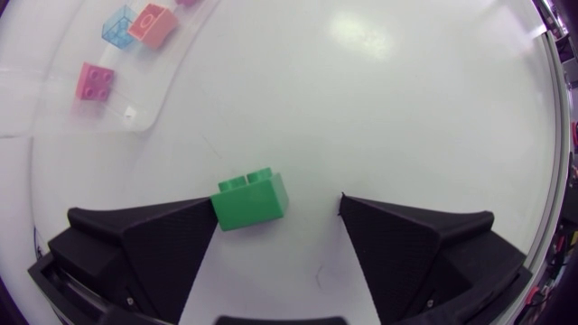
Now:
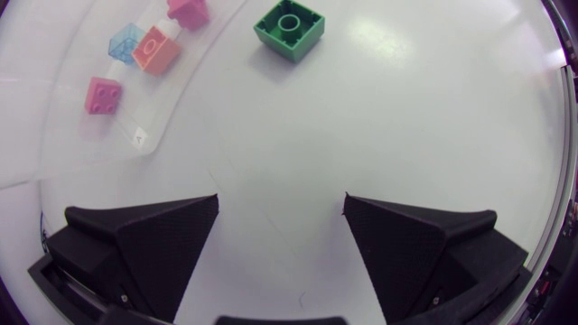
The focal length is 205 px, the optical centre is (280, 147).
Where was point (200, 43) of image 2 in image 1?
[197, 17]
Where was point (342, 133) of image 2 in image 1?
[347, 80]
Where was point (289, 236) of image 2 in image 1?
[305, 197]
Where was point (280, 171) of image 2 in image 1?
[288, 124]
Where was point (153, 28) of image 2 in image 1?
[150, 5]
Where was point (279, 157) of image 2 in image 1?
[286, 109]
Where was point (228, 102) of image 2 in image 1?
[229, 63]
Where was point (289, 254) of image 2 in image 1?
[307, 218]
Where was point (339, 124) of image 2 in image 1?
[342, 72]
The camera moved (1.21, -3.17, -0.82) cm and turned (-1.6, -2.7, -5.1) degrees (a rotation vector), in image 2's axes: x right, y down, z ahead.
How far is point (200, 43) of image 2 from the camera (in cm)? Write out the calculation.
Match in image 1: (197, 17)
Lens distortion: too large to triangulate
Depth by eye ≈ 14.2 cm
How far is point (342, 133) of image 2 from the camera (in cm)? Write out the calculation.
Match in image 1: (347, 80)
Lens distortion: small
With the camera's turn undone = (347, 80) rotated by (1.6, 2.7, 5.1) degrees = (365, 79)
Parallax in y = 79 − 133 = -54 px
Pixels from centre = 79 − 147 = -68 px
Depth = (focal length × move down − pixels from centre × move ahead) / parallax = (205 × (-3.17) − (-68) × (-0.82)) / (-54) = (-649.85 − 55.76) / (-54) = -705.61 / (-54) = 13.1 cm
